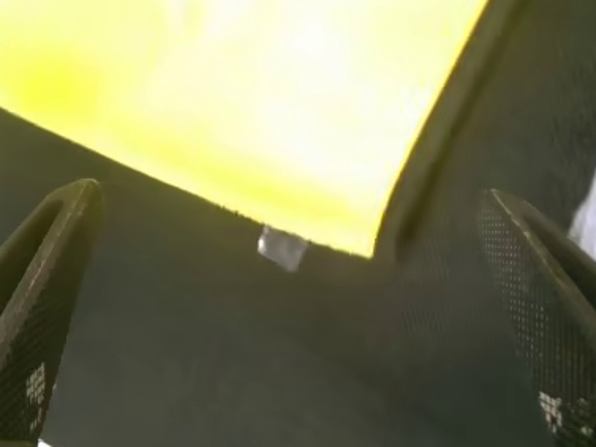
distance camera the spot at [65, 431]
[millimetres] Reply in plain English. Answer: The spot at [65, 431] appears at a camera distance of 262 mm.
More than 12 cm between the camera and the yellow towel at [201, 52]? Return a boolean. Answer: true
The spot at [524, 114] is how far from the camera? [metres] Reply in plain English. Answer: Relative to the camera, the spot at [524, 114] sits at a depth of 0.178 m.
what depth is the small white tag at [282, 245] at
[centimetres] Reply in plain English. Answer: The distance between the lens and the small white tag at [282, 245] is 20.7 cm.
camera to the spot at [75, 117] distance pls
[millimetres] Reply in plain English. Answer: Relative to the camera, the spot at [75, 117] sits at a depth of 200 mm.
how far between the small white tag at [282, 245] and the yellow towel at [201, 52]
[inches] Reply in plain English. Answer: Measured in 3D, the distance from the small white tag at [282, 245] to the yellow towel at [201, 52] is 3.2 in.
